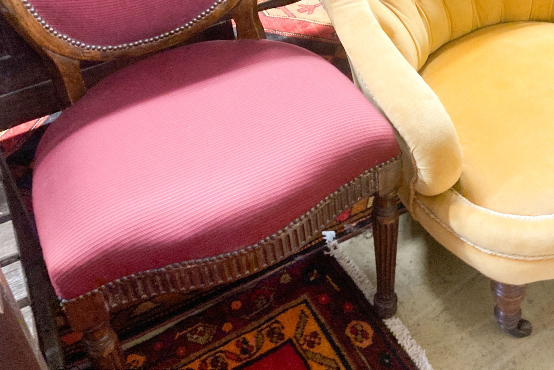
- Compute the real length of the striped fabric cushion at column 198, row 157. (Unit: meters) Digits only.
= 0.48
